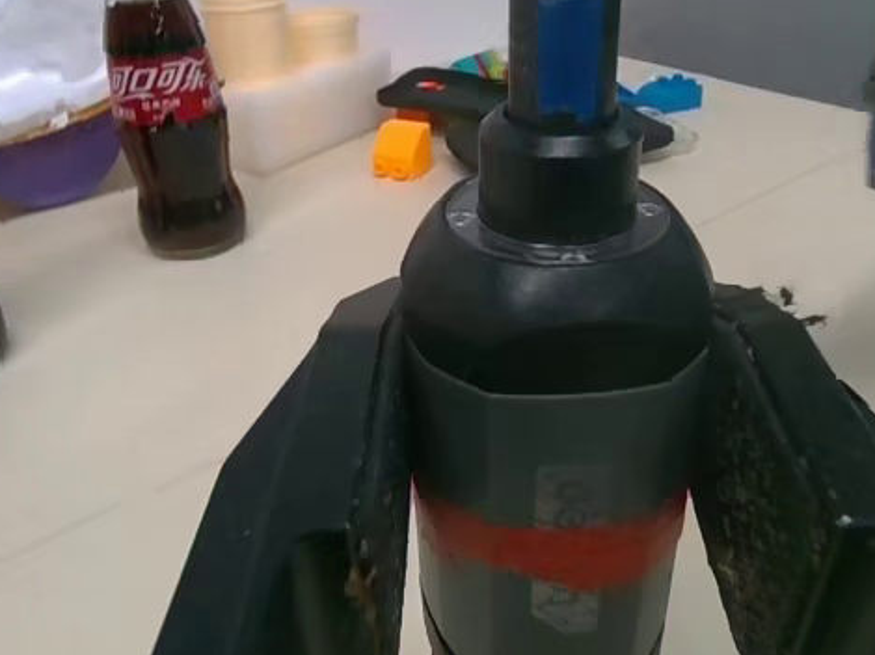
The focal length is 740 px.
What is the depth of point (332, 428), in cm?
6.6
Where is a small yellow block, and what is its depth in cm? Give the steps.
Location: (401, 157)
Edges: (375, 149), (430, 149)
Apparent size = 430 - 375 = 55 px
True size: about 3.9 cm
Distance = focal length * true size / apparent size = 740 * 3.9 / 55 = 52.5 cm
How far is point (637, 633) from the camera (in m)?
0.086
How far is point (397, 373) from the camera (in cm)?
7.7
